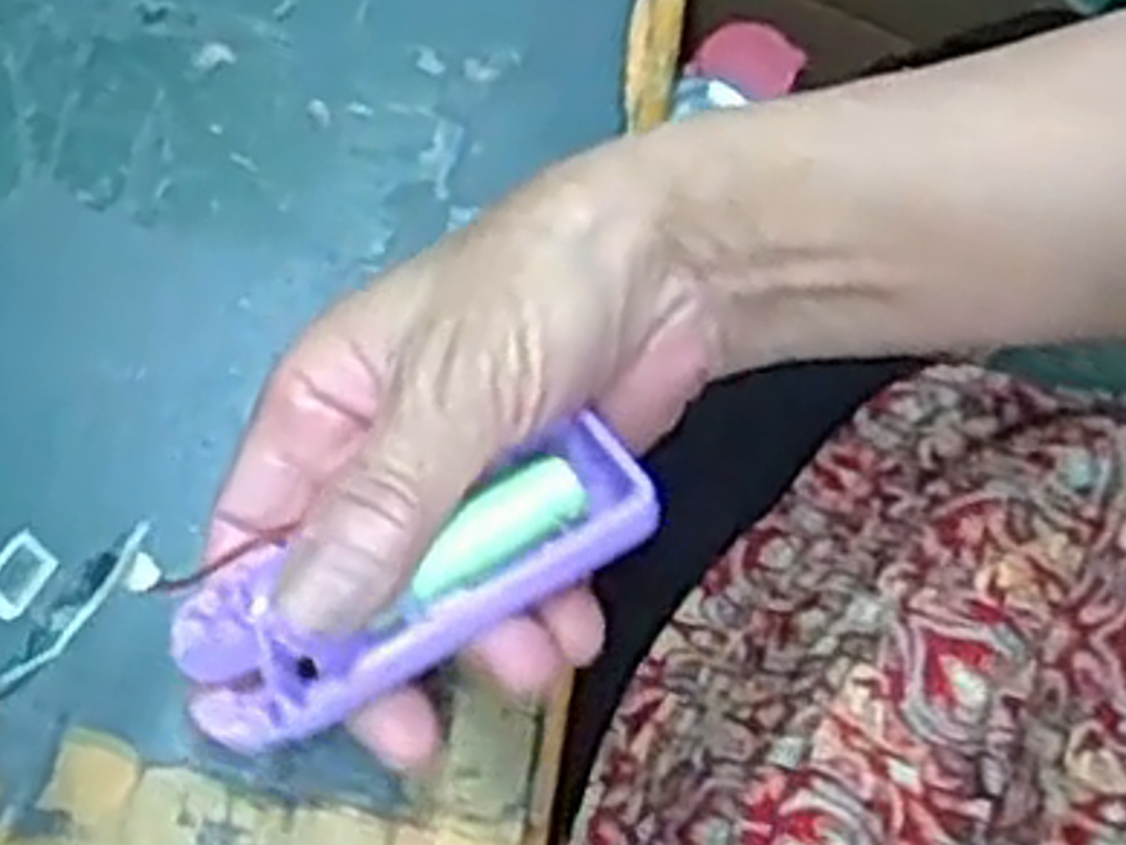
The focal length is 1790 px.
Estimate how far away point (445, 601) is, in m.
0.329
